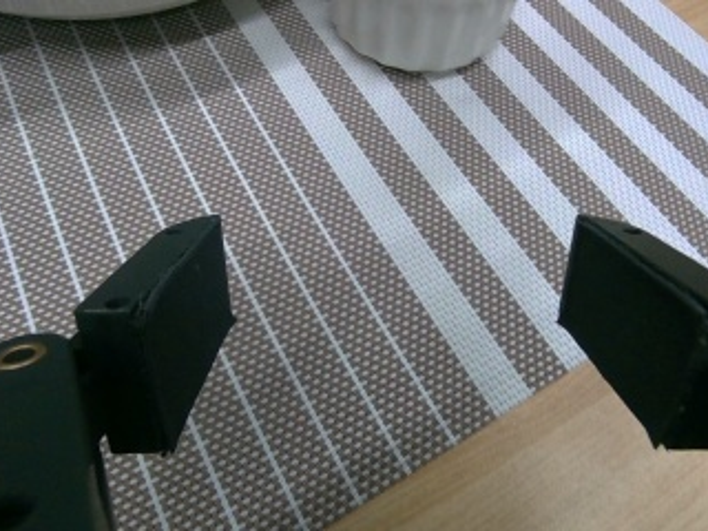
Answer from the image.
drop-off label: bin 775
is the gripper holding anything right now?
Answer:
No, it's empty.
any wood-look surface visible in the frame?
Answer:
Yes, there is.
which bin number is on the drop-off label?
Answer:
The drop-off label says bin 775.
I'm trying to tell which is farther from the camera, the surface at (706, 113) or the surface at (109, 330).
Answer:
The surface at (706, 113).
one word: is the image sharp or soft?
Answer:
Soft
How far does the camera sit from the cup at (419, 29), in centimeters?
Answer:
14.6 cm.
